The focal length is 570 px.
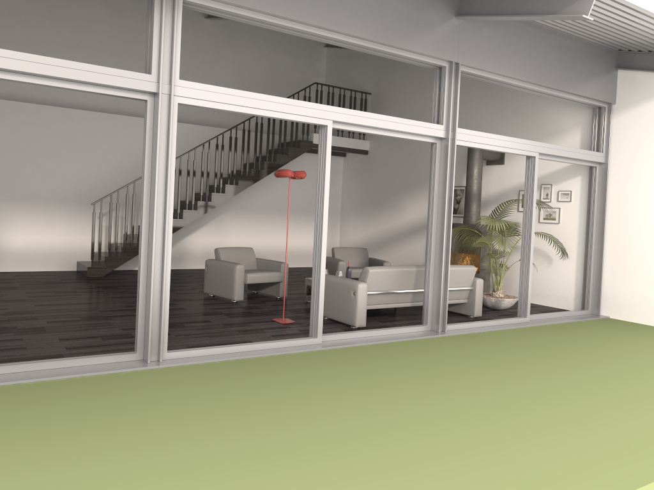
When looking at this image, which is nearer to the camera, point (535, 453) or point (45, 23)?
point (535, 453)

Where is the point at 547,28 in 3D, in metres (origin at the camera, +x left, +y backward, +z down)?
(-2.81, -7.21, -2.48)

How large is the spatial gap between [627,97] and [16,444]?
27.1ft

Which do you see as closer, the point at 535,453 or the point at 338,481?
the point at 338,481

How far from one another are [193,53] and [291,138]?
10.3 ft

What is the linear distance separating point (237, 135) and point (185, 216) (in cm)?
249

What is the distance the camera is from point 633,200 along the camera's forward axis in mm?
7883

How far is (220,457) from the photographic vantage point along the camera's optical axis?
2983mm

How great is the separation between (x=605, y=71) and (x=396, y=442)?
22.2 ft

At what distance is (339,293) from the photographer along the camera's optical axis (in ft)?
21.9

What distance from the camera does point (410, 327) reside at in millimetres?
6318

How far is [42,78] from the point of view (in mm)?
4202

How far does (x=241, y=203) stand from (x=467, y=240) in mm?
5341

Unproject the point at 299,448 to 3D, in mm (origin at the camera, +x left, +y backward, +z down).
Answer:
(154, -3135, 1252)

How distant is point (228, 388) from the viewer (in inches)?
163

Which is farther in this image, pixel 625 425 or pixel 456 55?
pixel 456 55

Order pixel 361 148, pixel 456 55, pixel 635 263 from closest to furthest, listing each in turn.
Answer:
pixel 456 55
pixel 635 263
pixel 361 148

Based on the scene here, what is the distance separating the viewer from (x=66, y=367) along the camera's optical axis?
14.3ft

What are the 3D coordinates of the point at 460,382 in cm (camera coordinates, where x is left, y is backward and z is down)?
(-108, -455, 128)

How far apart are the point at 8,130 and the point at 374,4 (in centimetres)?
738

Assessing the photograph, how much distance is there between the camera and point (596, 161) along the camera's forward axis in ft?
26.3

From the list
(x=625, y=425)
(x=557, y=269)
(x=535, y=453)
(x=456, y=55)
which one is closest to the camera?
(x=535, y=453)

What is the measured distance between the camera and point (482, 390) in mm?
4360
